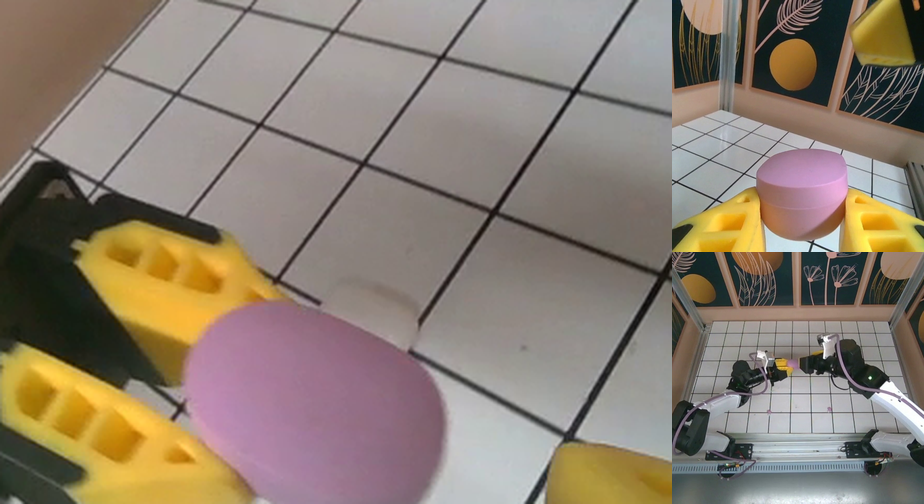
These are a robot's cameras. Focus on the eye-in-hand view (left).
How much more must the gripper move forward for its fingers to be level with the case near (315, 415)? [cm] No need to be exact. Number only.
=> 6
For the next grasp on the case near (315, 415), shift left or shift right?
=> right
